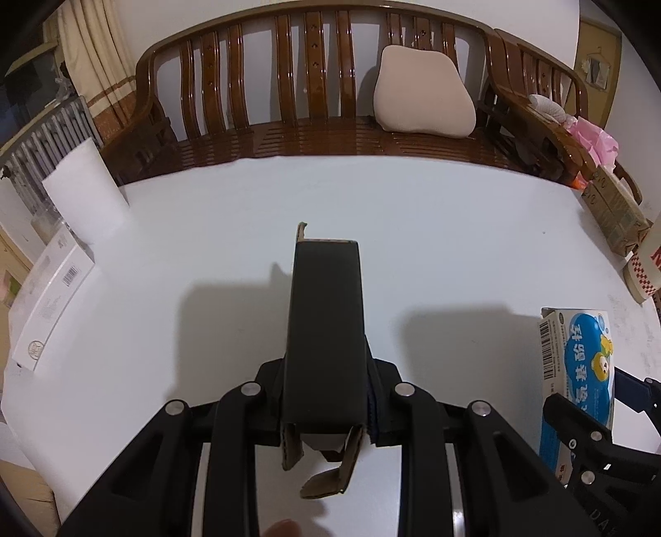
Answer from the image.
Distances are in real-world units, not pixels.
The segment joining pixel (443, 166) and pixel (140, 304) has a length of 374 mm.
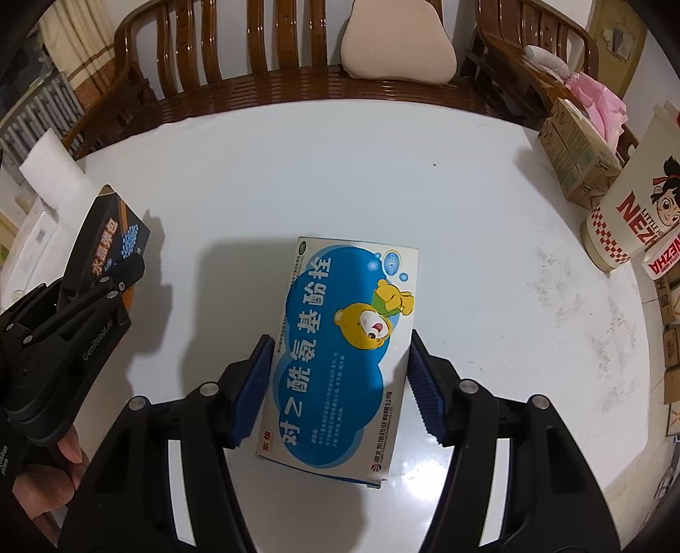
The segment joining pixel (300, 78) and pixel (276, 303) has a length of 967 mm.
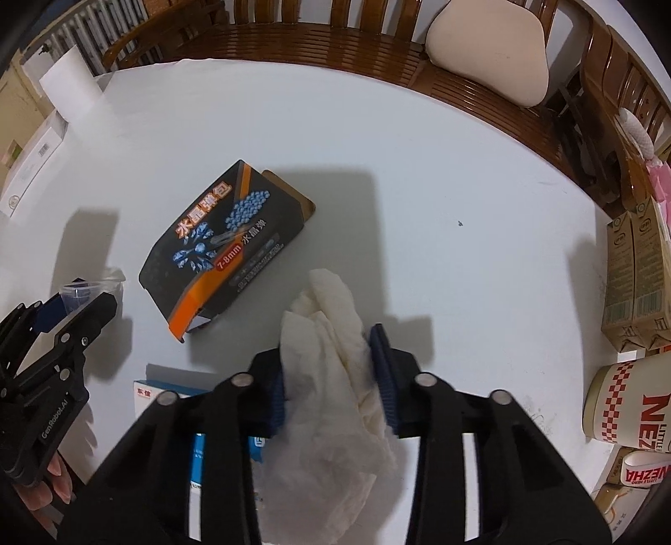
The segment joining pixel (130, 287) and pixel (344, 68) has a length of 752 mm.
